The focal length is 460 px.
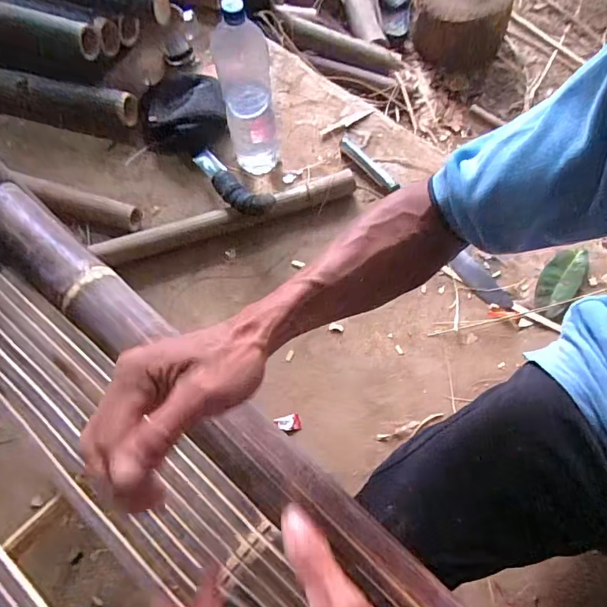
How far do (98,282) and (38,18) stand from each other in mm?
713

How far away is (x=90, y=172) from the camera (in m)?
0.948

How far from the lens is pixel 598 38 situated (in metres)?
1.338

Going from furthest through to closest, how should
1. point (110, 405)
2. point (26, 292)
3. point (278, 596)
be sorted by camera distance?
point (26, 292) > point (278, 596) > point (110, 405)

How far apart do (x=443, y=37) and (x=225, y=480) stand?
1340 mm

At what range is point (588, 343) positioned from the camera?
488 millimetres

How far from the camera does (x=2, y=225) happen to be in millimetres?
495

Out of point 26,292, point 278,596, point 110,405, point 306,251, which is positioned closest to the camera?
point 110,405

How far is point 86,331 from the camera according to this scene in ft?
1.511

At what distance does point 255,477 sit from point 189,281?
0.511 m

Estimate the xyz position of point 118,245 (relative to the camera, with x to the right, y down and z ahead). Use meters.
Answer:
(-0.314, -0.098, 0.824)

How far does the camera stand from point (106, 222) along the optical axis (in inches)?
34.80

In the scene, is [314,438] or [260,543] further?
[314,438]

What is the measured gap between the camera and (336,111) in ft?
3.199

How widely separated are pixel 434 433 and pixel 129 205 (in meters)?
0.691

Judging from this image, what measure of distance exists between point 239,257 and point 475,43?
992 millimetres

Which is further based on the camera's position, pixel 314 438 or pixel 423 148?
pixel 423 148

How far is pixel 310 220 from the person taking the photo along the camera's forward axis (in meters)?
0.880

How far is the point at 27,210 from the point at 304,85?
69.5 cm

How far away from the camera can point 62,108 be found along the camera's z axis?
95.6cm

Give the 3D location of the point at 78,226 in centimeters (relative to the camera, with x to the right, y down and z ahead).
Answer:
(-40.5, -13.7, 88.2)

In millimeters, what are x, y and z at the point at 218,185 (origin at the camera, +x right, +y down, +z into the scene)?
(-151, -214, 864)

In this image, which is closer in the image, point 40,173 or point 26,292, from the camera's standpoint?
point 26,292
